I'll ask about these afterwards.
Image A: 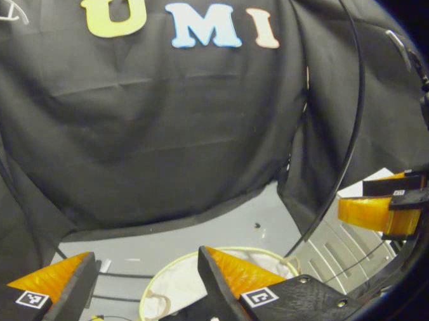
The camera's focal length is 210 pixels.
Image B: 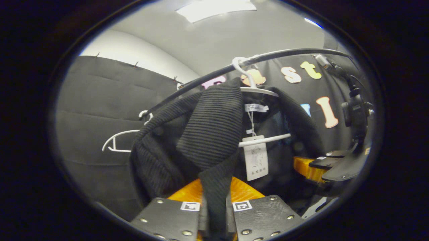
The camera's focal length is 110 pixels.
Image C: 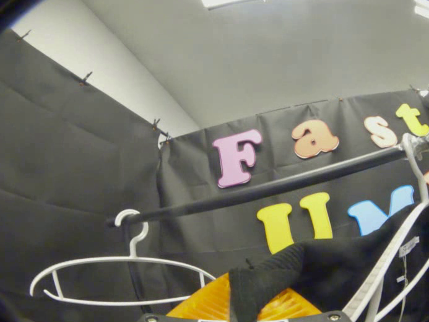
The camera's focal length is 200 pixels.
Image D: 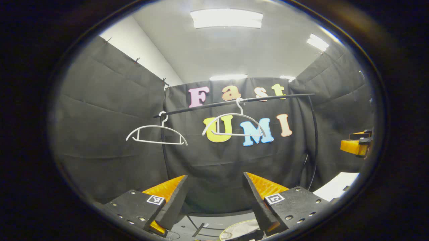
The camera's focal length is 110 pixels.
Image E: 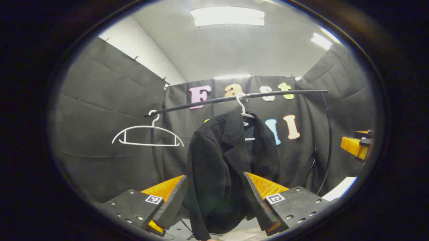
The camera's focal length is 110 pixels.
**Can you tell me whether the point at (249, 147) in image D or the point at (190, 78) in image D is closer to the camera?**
I'd say the point at (249, 147) in image D.

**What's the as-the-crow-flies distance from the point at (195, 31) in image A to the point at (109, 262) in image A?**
Close to 153.7 centimetres.

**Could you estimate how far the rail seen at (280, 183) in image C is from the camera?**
Close to 22.1 centimetres.

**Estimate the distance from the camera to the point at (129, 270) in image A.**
Estimated at 98.8 centimetres.

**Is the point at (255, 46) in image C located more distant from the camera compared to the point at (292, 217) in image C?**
Yep

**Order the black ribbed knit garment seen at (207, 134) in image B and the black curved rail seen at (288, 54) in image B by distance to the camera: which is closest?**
Going with the black ribbed knit garment.

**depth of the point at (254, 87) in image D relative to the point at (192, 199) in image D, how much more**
The gap is 35.9 centimetres.

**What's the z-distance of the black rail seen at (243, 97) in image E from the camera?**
Close to 41.4 centimetres.

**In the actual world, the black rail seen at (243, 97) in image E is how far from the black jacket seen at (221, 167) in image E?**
That's roughly 31.1 centimetres.

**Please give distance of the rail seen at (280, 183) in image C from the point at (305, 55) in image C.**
Estimated: 211.7 centimetres.

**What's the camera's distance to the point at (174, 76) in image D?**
The camera is 232.6 centimetres from the point at (174, 76) in image D.

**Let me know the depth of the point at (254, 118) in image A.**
It's about 106.1 centimetres away.

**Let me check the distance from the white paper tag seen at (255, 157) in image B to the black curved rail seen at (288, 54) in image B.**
Approximately 26.3 centimetres.

